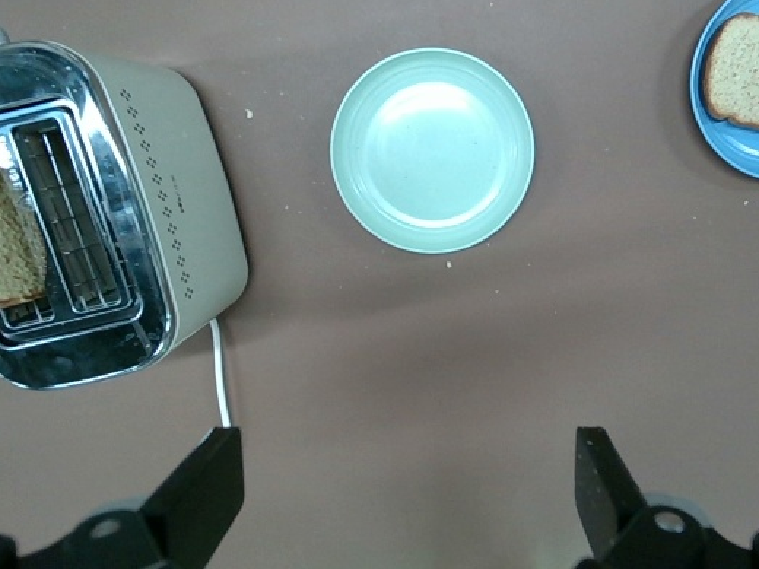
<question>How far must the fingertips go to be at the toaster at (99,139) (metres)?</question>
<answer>0.348m</answer>
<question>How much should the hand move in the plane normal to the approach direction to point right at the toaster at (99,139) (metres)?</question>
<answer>left 0.233m; up 0.102m</answer>
